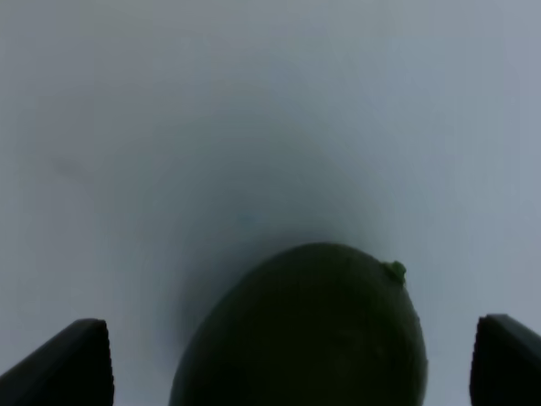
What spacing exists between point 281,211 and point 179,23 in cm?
5.8

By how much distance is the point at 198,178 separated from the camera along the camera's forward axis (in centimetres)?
15.8

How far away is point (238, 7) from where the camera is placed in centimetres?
14.6

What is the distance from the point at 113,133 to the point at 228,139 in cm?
3.1

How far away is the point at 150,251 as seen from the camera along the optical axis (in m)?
0.164

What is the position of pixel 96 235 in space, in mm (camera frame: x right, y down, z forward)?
(-50, 9, 161)

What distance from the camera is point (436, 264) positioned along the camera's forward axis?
0.536 feet

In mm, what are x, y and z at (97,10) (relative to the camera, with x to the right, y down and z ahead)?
(-45, -50, 144)

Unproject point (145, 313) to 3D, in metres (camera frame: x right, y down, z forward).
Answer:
(-0.038, 0.034, 0.170)

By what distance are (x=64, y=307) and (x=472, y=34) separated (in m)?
0.142

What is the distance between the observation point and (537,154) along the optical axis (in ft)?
0.508

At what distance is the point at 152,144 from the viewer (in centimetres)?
15.6

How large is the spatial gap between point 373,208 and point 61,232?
90 mm

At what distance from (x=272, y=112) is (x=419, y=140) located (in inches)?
1.63

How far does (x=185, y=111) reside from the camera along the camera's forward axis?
151mm

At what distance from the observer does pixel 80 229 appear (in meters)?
0.160

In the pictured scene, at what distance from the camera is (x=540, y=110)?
153 millimetres

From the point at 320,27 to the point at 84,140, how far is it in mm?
71
